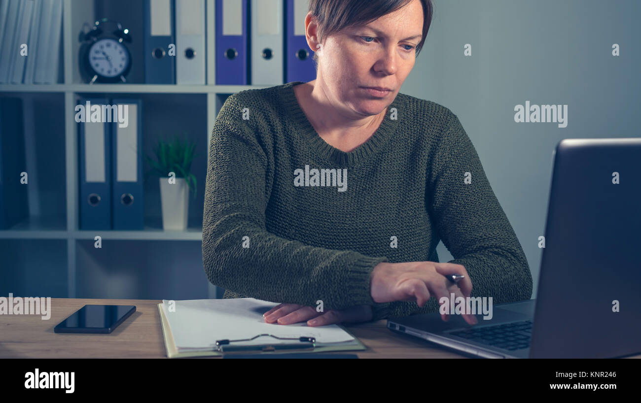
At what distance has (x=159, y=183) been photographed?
204 centimetres

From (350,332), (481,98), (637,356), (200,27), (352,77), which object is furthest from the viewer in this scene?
(481,98)

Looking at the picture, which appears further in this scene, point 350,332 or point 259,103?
point 259,103

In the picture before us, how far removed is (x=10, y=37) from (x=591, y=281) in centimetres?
185

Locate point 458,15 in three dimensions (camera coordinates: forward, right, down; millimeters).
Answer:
(2061, 530, -716)

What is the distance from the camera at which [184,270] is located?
2.18 metres

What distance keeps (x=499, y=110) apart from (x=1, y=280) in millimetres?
2051

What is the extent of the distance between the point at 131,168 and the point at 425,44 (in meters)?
1.20

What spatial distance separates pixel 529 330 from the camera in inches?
27.7

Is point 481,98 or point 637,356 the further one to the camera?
point 481,98

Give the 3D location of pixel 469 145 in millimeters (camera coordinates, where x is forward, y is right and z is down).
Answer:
(1223, 340, -129)

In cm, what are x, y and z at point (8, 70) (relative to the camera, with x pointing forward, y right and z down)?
(176, -103, -43)

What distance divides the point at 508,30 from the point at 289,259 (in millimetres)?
1616

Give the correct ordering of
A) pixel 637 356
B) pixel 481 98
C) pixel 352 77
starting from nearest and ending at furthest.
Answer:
pixel 637 356
pixel 352 77
pixel 481 98

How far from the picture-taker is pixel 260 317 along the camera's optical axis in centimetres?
80

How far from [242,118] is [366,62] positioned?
0.29 m

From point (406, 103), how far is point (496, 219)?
0.36m

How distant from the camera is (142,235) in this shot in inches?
70.2

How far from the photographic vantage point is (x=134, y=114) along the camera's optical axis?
1748 millimetres

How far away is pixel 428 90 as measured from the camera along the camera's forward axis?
2094 mm

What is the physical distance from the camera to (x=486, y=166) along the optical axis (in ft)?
6.86

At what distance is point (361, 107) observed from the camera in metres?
1.05

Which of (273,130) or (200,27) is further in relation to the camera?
(200,27)
